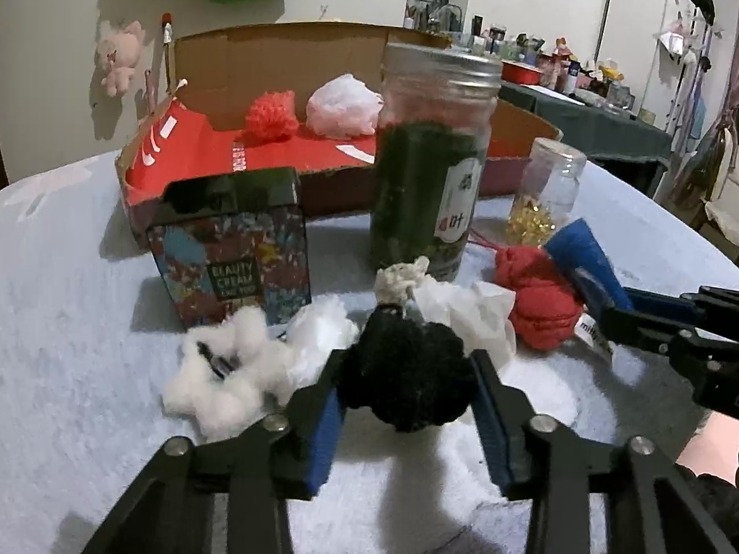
Q1. bigger irl: the dark patterned box at (227, 240) or the black fluffy scrunchie?
A1. The dark patterned box.

Q2. Which vertical direction in the frame gets the dark patterned box at (227, 240) over to the black fluffy scrunchie?
A2. Down.

Q3. Horizontal direction for moving the black fluffy scrunchie to the dark patterned box at (227, 240)? (left/right)
A3. Left.

